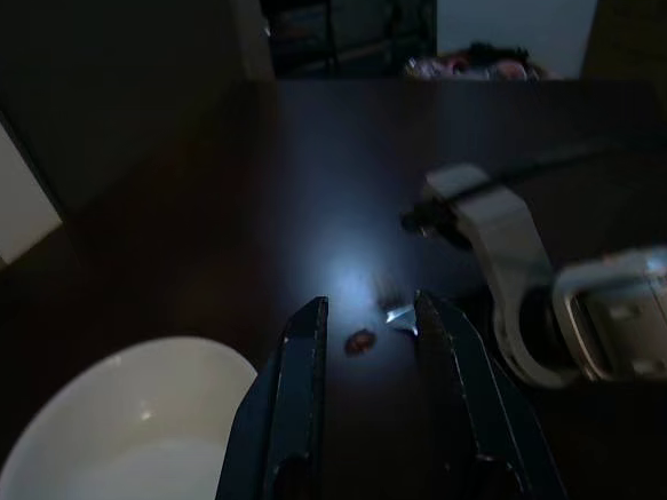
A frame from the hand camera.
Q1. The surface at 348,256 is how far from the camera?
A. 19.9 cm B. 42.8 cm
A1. B

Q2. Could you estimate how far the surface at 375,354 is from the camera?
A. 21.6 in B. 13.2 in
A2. B

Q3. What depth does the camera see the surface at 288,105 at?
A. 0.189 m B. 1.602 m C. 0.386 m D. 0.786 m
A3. D

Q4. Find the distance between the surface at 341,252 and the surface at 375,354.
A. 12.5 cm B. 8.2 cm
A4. A

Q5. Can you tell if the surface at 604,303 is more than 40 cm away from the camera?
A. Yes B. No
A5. B

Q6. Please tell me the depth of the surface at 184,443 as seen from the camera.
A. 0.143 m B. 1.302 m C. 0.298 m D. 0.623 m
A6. C

